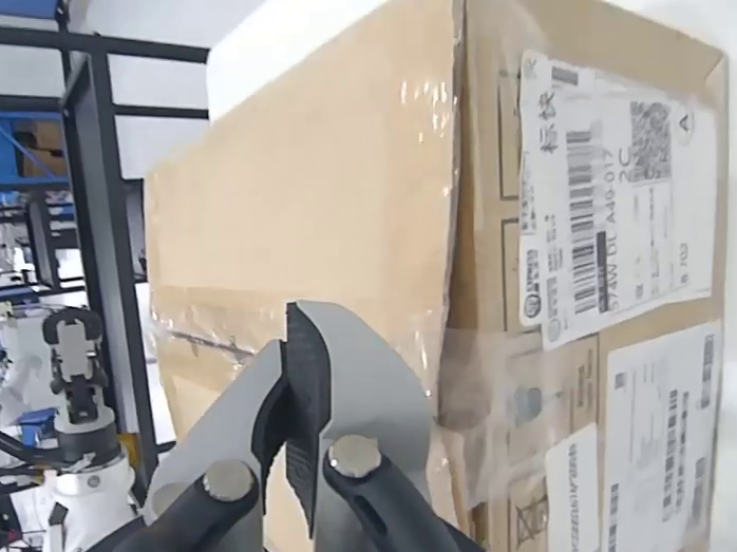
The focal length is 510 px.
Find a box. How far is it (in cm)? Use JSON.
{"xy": [497, 169], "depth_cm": 14.2}
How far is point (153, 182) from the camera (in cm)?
37.5
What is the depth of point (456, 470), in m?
0.155
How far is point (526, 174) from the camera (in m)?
0.148
